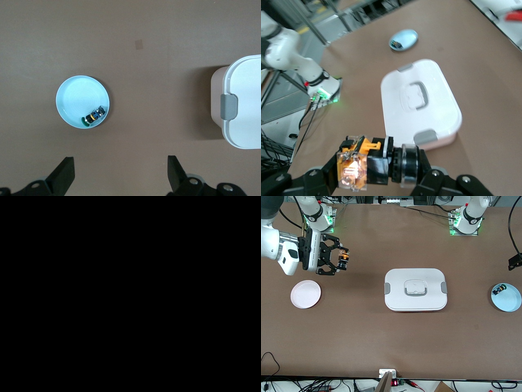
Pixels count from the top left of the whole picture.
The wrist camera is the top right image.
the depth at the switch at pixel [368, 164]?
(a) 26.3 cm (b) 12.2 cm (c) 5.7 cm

(b)

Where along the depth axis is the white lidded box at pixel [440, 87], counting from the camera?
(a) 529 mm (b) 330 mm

(a)

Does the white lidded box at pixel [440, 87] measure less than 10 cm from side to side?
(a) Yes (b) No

(b)

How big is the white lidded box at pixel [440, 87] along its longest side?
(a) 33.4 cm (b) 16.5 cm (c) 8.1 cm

(a)

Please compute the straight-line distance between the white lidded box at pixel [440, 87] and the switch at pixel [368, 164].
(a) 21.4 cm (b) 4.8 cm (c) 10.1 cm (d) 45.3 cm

(d)

